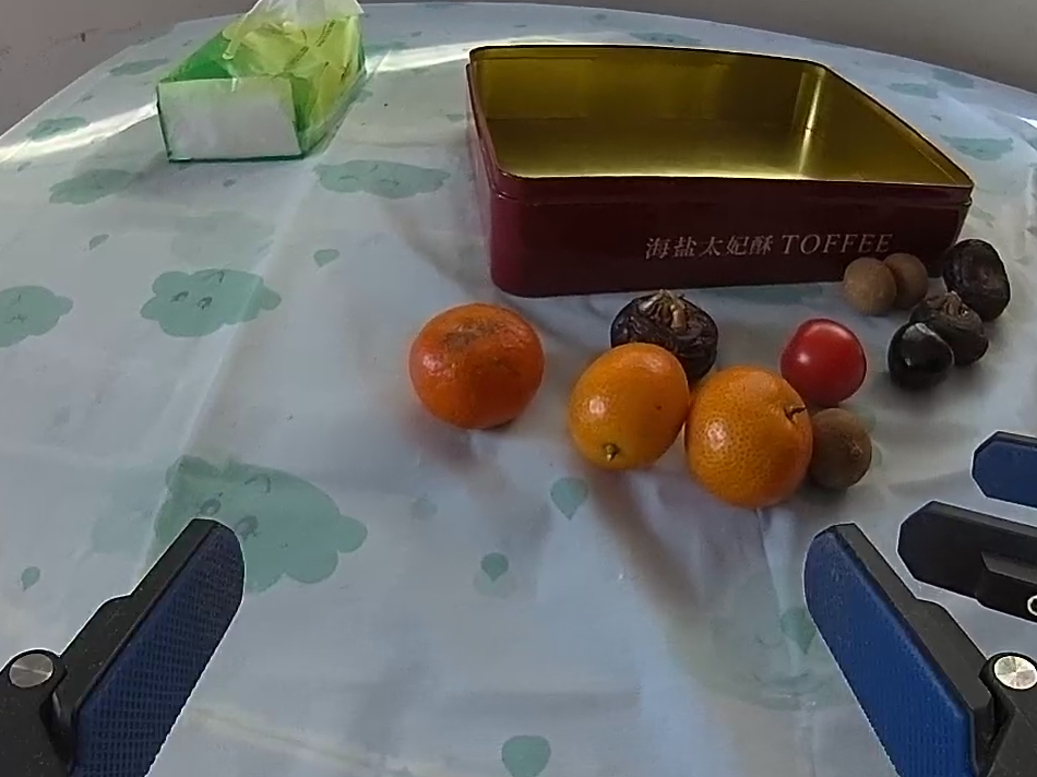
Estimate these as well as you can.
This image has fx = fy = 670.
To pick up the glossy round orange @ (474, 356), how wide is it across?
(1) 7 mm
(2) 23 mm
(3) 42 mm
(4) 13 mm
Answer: 3
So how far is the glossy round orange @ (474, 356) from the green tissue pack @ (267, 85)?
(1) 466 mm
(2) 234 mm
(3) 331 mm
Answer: 2
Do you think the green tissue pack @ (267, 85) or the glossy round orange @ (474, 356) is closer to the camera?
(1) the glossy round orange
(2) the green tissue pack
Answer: 1
